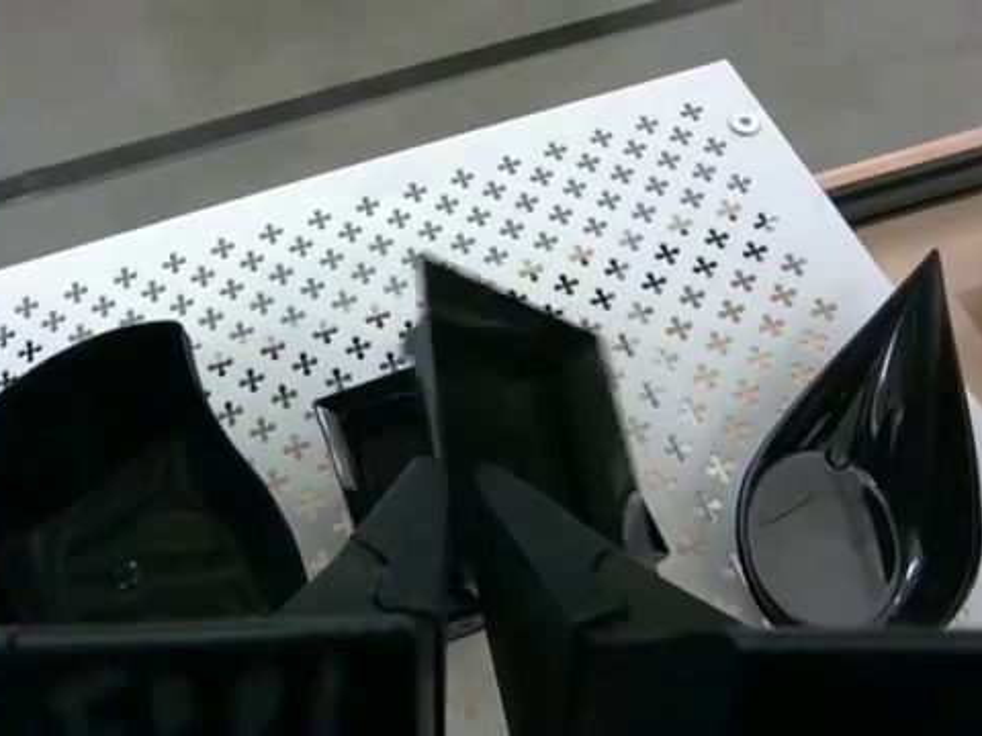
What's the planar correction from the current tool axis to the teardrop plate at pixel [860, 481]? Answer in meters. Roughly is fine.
Move 0.10 meters to the right and 0.02 meters down.
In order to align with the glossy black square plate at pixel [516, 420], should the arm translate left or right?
That's right.
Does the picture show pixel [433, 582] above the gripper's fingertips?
No.
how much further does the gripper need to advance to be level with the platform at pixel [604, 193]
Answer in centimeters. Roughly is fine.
About 12 centimeters along the axis.
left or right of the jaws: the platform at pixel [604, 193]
It's right for the platform at pixel [604, 193].
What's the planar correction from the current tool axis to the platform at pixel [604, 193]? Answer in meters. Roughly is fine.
The in-plane displacement from the gripper axis to the platform at pixel [604, 193] amounts to 0.05 meters to the right and 0.04 meters up.
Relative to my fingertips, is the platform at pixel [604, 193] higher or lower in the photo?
In the photo, the platform at pixel [604, 193] appears higher than the fingertips.
